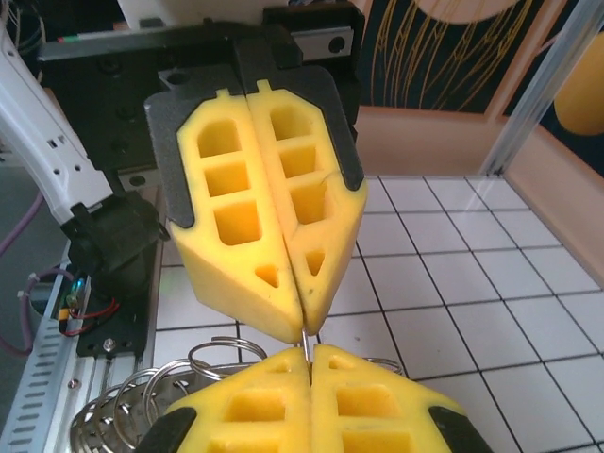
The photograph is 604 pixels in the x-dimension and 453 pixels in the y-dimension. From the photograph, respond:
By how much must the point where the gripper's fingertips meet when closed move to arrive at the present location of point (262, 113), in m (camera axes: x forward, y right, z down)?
(0.006, -0.012, -0.066)

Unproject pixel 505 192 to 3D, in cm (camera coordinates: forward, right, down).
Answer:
(78.1, 42.9, -7.9)

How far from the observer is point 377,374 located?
0.074m

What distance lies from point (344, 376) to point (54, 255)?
0.553 m

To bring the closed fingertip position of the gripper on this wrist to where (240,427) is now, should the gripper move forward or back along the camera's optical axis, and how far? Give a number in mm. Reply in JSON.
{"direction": "back", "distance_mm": 34}

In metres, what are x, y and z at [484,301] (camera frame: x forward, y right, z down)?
(0.560, 0.277, 0.107)

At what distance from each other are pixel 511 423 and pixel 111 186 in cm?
49.7

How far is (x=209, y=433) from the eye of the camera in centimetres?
5.8

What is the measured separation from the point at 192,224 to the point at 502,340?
54.8cm

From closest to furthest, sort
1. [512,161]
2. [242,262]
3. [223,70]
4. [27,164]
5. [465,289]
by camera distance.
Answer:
[242,262], [223,70], [27,164], [465,289], [512,161]

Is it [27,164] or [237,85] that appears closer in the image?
[237,85]

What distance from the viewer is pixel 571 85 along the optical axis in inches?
27.71

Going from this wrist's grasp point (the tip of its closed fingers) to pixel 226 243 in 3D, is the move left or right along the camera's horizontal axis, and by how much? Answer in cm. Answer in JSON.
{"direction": "left", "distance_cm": 2.2}

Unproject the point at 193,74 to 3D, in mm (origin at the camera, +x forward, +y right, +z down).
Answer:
(106, -31, -45)

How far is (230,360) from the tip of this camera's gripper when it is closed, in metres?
0.374

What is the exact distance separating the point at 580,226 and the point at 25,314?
0.905 metres

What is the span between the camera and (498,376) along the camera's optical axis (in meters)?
0.475

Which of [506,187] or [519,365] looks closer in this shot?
[519,365]

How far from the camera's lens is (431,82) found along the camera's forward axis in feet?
2.332

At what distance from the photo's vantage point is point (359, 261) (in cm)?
58.1

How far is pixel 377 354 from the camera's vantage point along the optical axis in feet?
1.551

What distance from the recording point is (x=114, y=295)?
1.457ft

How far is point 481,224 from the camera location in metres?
0.693

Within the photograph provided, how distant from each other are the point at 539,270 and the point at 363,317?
34.4cm

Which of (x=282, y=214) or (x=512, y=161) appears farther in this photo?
(x=512, y=161)

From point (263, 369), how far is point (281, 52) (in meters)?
0.088

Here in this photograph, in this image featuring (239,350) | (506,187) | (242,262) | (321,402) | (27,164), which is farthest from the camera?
(506,187)
